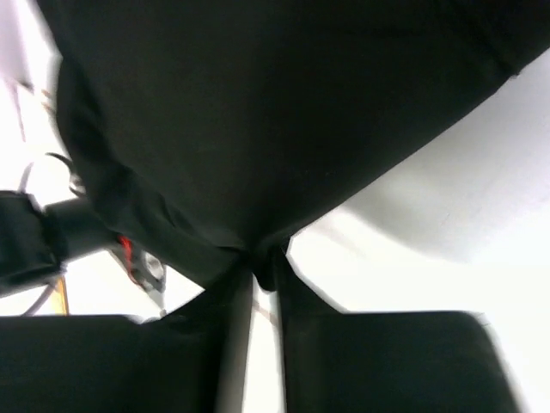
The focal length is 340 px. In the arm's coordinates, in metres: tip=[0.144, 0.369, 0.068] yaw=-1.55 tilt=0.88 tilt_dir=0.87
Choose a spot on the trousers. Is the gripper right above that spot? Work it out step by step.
Trousers: at (258, 103)
Going straight down, the gripper lands at: (319, 226)
Gap right in the image ≈ -0.007 m
Gap up in the image ≈ 0.062 m
Image right, in the arm's axes = (cos(yaw), sin(yaw)) = (cos(-1.55), sin(-1.55)) = (0.021, -1.000)
Image up, in the arm's axes = (-sin(yaw), cos(yaw)) = (1.000, 0.021)
Move = gap right × image right + gap up × image up = -0.007 × (0.021, -1.000) + 0.062 × (1.000, 0.021) = (0.062, 0.008) m
Goal = tip + move = (0.144, 0.369) + (0.062, 0.008) = (0.206, 0.377) m
Distance to move = √(0.062² + 0.008²) = 0.063 m
Lined up (within 0.02 m)? 0.063 ≥ 0.02, so no
